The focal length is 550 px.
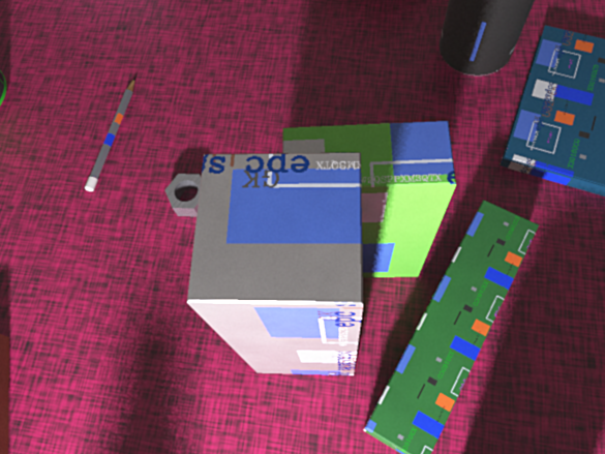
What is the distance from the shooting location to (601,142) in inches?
17.81

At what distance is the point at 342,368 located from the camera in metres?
0.377

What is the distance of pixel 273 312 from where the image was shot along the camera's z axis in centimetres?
23.6

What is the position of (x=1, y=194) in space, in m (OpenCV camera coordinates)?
(-0.273, -0.029, 0.488)

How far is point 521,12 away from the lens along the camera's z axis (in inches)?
17.11

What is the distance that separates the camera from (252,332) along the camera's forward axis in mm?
276

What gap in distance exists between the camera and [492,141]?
476 mm

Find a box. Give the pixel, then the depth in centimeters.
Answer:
(451,333), 37.6 centimeters

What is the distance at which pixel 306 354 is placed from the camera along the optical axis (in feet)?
1.080

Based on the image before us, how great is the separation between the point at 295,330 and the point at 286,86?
1.005ft

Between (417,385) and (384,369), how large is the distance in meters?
0.046

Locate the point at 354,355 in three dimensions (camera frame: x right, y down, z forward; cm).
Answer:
(3.1, 7.7, 32.7)

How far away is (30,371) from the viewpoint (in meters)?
0.424

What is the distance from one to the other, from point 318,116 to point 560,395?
0.297m
